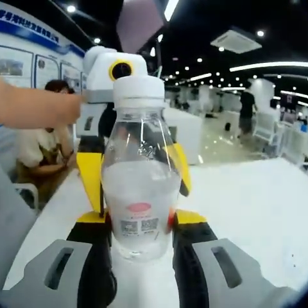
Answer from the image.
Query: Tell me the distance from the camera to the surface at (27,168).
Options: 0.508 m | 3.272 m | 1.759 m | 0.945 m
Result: 0.508 m
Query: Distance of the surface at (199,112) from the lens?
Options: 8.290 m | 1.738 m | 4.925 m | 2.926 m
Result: 4.925 m
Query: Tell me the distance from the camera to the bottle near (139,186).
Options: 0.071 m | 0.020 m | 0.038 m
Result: 0.071 m
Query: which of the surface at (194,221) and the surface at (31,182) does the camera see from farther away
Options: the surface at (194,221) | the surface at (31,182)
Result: the surface at (31,182)
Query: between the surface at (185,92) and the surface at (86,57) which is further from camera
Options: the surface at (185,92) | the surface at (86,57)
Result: the surface at (185,92)
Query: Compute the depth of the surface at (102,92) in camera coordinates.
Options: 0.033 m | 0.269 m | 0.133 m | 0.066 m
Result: 0.133 m
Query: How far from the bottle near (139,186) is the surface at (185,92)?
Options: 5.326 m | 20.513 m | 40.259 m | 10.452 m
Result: 5.326 m
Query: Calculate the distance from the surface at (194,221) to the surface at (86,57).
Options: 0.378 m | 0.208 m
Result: 0.208 m
